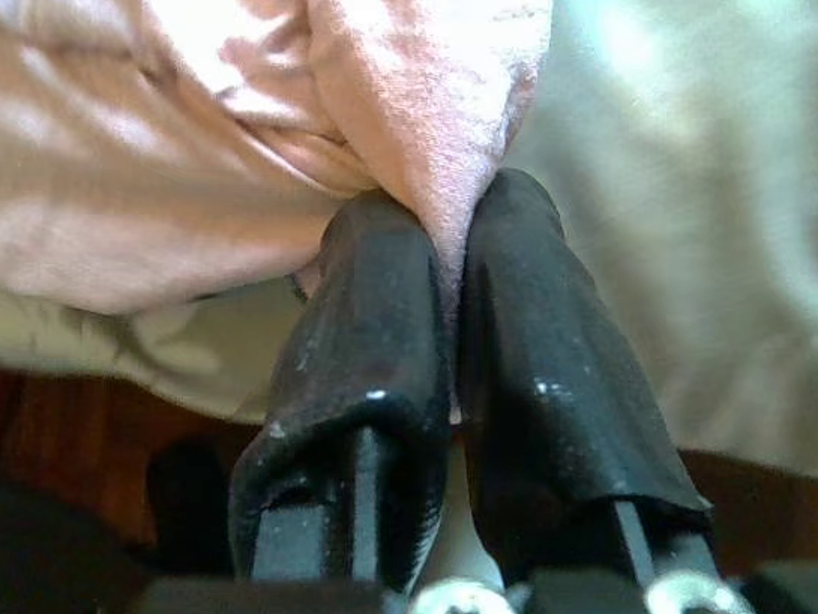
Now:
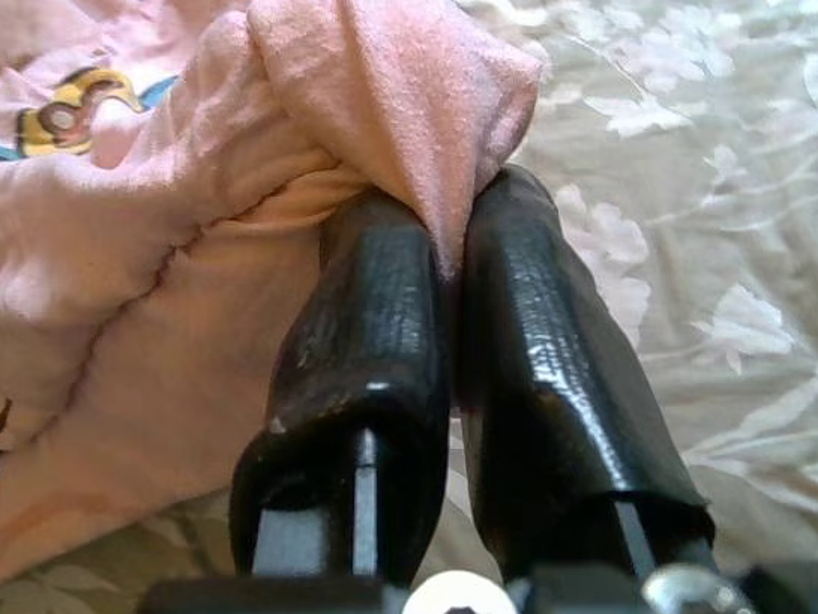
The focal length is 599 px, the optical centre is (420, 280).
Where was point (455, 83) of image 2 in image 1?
moved
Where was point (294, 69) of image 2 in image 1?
moved
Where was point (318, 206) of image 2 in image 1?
moved
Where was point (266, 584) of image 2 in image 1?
on the gripper
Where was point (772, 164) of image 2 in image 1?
out of view
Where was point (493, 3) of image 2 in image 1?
out of view
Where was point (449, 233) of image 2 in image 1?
moved
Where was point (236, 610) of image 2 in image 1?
on the gripper
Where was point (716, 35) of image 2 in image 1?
out of view
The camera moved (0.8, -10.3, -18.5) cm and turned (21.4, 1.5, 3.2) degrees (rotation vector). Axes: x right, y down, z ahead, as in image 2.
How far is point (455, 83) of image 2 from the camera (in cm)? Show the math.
Same point in image 1: it moved, so can't triangulate
Estimated depth ~ 7.7 cm
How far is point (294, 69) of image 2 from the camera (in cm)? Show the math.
Same point in image 1: it moved, so can't triangulate
Estimated depth ~ 8.1 cm
